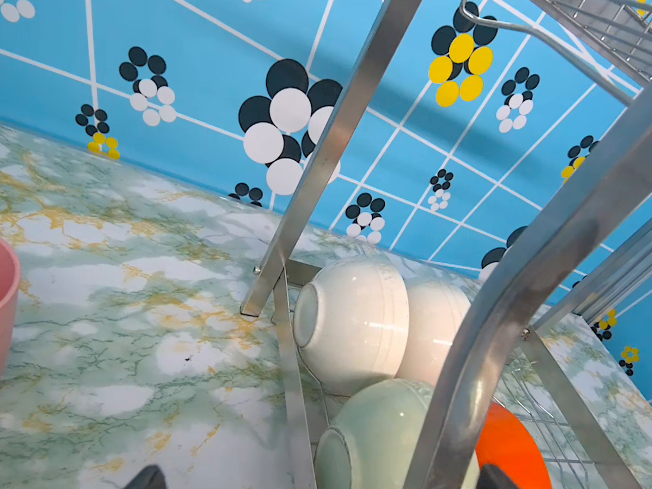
(1) Sideways and up-down adjustment to point the claw at the rack leg seen at (391, 35) in inches? Digits only. Positive means right and down.
Solution: 2.1, -3.7
(2) Is the cream-white bowl seen at (351, 309) left or right of the robot hand?
Solution: right
(3) Would a 20 inches advance of the TCP along its approach vector fall short of the rack leg seen at (391, 35)? Reply YES or NO.
Solution: NO.
(4) From where this photo was taken, how far away is the cream-white bowl seen at (351, 309) in inches? Digits only.
Solution: 12.2
